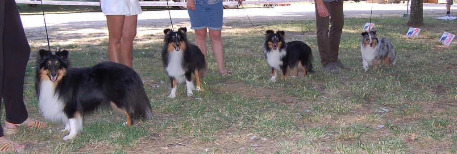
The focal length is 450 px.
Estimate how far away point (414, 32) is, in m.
11.680
